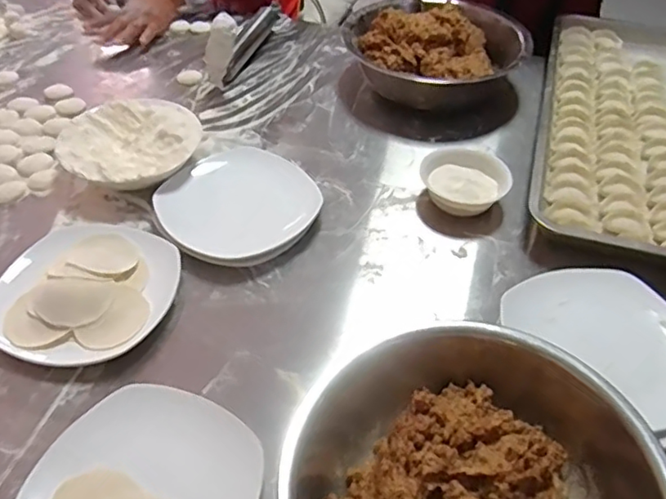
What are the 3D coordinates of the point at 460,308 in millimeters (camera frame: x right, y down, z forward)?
(136, 62, 623)

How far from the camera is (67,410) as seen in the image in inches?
21.30

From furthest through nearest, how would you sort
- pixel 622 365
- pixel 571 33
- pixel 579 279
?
pixel 571 33
pixel 579 279
pixel 622 365

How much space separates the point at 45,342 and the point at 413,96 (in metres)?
0.590

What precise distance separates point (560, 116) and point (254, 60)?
49.2 cm

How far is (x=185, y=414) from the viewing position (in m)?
0.521

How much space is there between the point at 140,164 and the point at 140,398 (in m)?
0.302

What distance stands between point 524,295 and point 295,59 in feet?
1.928

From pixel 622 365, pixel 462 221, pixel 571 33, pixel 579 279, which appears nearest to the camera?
pixel 622 365

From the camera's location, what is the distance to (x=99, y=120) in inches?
30.45

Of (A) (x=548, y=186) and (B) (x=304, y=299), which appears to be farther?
(A) (x=548, y=186)

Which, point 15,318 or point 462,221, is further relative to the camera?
point 462,221

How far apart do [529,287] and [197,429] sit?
13.90 inches

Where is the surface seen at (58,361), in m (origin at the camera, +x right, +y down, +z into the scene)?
(-0.259, 0.106, 0.567)

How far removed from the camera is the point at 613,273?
0.615m

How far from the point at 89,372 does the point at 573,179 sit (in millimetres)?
597

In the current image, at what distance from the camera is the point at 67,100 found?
0.871 metres

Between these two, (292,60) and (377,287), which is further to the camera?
(292,60)

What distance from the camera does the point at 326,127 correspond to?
851 millimetres

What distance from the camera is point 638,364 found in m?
0.548

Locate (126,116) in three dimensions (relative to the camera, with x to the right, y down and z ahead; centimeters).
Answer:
(-27.0, -17.5, 77.7)

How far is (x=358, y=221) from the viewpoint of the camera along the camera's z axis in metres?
0.723

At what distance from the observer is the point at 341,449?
0.499 meters
